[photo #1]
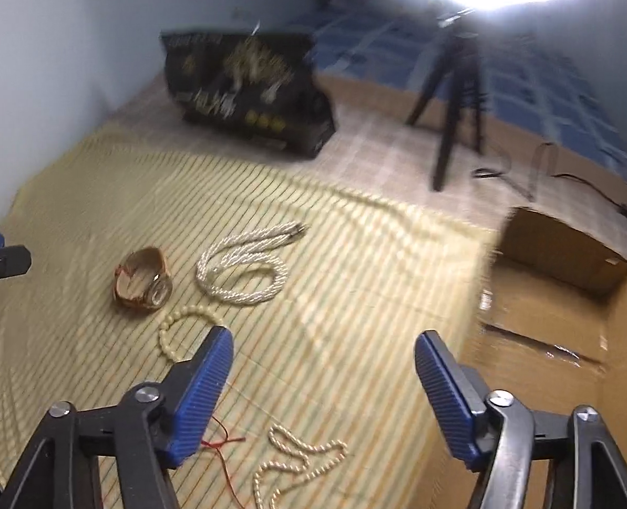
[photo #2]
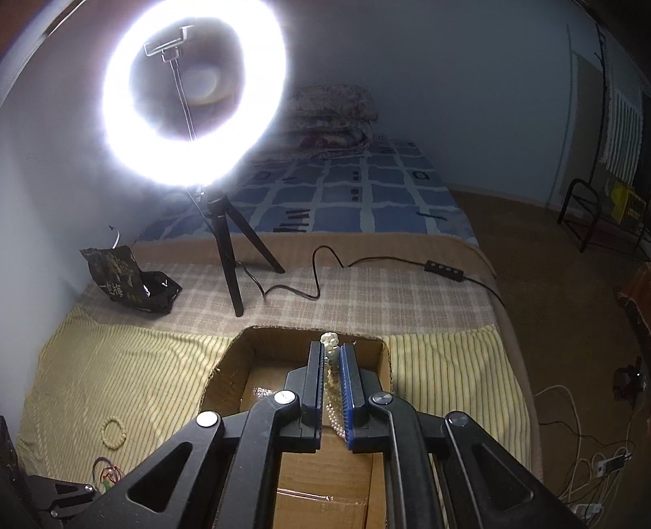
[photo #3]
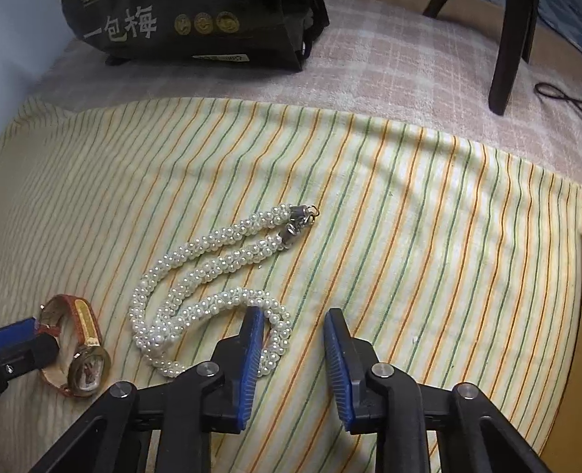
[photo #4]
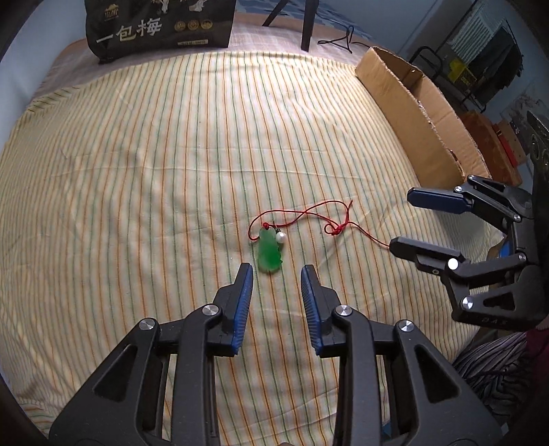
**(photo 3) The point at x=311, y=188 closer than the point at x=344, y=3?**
Yes.

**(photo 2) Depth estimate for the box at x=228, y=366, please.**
248 mm.

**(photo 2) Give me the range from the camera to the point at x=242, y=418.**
71 mm.

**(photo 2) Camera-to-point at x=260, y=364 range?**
295 mm.

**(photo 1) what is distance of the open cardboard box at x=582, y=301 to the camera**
236 mm.

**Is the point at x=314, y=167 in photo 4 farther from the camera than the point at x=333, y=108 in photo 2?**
No.

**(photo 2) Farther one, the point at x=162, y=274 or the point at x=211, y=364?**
The point at x=162, y=274.

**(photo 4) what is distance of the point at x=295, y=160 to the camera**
182 mm.

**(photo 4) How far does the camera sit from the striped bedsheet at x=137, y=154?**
147 mm.

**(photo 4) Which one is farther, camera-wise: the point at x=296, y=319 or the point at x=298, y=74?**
The point at x=298, y=74.

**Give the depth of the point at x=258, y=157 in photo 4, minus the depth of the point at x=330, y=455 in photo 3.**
77 mm.

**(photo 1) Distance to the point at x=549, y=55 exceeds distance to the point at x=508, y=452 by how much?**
740 mm.

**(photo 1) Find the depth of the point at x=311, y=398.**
215 mm.

